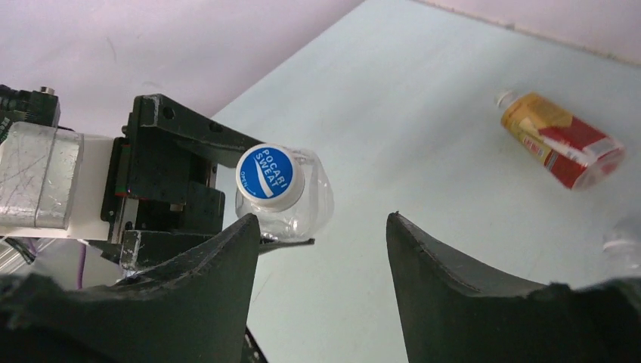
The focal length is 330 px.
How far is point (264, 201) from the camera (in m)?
0.147
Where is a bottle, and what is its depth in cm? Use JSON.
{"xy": [283, 193], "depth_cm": 14.6}
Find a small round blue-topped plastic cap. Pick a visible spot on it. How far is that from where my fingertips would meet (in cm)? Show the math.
Where the fingertips would meet: at (321, 221), depth ~ 14.9 cm
Small round blue-topped plastic cap: at (270, 178), depth ~ 14.7 cm
Forward = object depth - fingertip depth = 14.7 - 14.9 = -0.2 cm
Right of the fingertips ~ -2.3 cm
Down from the fingertips ~ -2.0 cm
Distance = sqrt(forward**2 + right**2 + down**2) = sqrt((-0.2)**2 + (-2.3)**2 + (-2.0)**2) = 3.1 cm
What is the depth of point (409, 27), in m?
0.721
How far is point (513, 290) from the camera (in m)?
0.065
